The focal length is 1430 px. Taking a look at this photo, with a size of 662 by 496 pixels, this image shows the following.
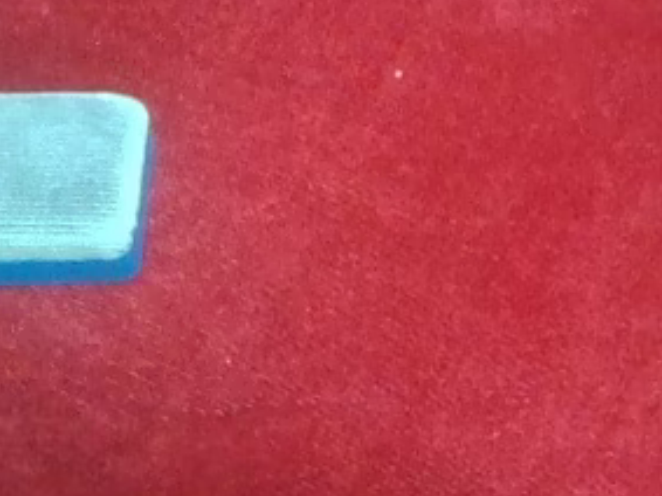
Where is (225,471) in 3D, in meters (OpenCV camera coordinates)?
(-0.027, 0.057, 0.371)

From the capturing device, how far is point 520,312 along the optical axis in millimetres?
385

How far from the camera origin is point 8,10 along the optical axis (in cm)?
45.6

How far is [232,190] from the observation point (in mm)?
414

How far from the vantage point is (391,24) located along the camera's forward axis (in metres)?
0.44

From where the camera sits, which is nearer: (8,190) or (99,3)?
(8,190)

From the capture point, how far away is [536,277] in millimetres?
390

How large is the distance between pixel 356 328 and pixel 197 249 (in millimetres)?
52

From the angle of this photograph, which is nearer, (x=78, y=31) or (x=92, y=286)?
(x=92, y=286)

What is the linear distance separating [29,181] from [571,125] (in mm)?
154

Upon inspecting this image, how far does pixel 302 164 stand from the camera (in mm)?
416

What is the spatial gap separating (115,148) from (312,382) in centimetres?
8.5

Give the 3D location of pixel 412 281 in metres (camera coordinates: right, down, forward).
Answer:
(0.022, 0.009, 0.393)

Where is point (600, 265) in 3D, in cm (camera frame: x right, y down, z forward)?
(7.4, 0.5, 38.9)

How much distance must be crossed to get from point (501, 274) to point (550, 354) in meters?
0.03

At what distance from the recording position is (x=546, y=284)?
0.39 metres

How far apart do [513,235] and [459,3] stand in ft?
0.28

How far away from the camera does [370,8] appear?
0.44m

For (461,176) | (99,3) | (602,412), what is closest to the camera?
(602,412)

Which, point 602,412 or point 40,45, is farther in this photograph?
point 40,45

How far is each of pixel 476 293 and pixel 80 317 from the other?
108 mm

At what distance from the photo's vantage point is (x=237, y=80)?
0.43 meters

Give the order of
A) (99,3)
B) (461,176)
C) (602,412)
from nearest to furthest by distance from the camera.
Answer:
(602,412)
(461,176)
(99,3)
